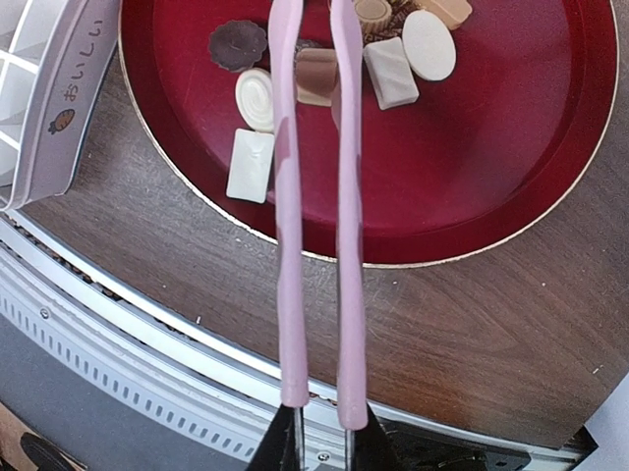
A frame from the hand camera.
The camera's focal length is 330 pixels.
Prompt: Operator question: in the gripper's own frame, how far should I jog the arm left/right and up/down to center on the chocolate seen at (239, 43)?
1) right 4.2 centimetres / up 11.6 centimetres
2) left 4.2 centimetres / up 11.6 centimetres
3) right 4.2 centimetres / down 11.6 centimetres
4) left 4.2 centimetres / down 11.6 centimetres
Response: 2

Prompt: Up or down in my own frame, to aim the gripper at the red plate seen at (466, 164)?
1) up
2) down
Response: 1

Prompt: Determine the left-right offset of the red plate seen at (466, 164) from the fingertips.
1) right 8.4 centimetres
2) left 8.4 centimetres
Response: 1

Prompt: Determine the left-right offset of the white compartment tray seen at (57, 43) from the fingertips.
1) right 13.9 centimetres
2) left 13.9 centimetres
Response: 2

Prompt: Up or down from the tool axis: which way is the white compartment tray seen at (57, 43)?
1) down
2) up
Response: 2

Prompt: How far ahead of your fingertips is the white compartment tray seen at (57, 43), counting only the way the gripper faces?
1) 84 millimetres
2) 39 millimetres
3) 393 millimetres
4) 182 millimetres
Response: 1

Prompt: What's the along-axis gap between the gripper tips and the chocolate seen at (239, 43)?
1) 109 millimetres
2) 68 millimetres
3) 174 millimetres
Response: 1

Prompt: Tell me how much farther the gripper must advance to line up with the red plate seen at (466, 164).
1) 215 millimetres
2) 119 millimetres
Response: 2

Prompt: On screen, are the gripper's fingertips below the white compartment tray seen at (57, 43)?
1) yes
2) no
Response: 1

